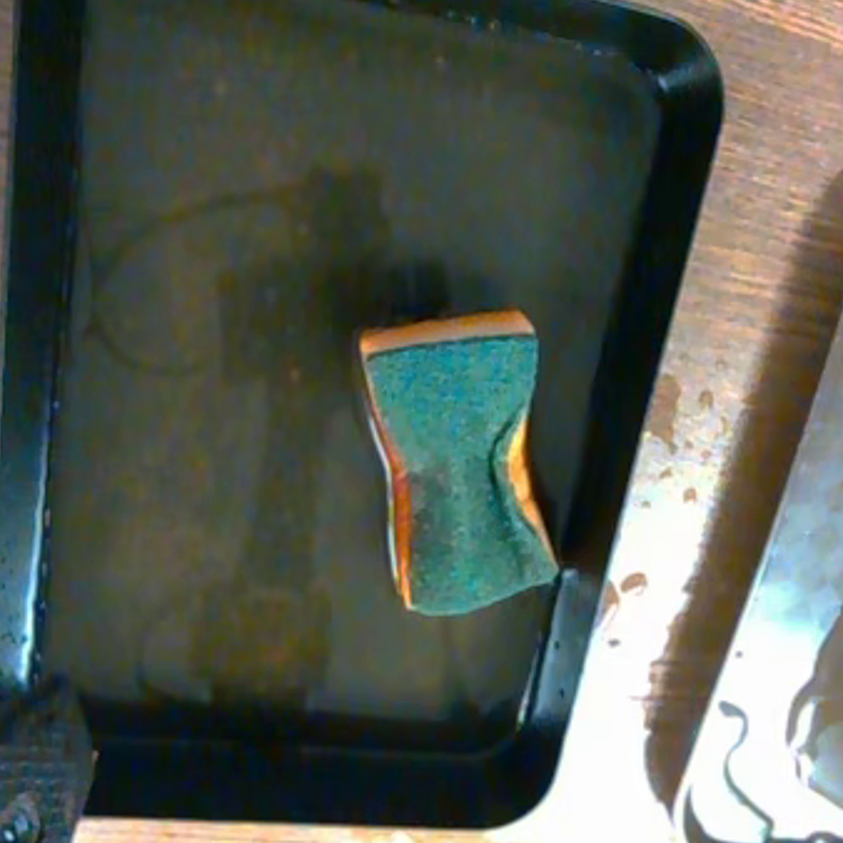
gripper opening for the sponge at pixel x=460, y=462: 5 cm
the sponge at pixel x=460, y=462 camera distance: 26 cm
